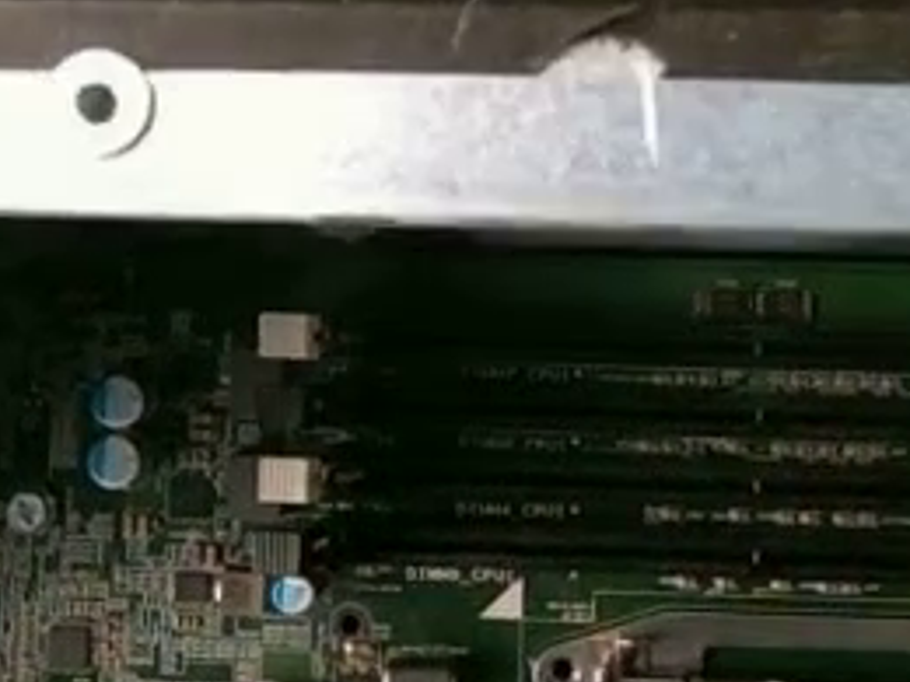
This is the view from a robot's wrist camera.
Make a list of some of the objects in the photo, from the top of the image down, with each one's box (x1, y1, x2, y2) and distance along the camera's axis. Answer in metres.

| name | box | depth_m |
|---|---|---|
| blue silver capacitor | [88, 374, 147, 430] | 0.204 |
| blue silver capacitor | [84, 434, 144, 493] | 0.204 |

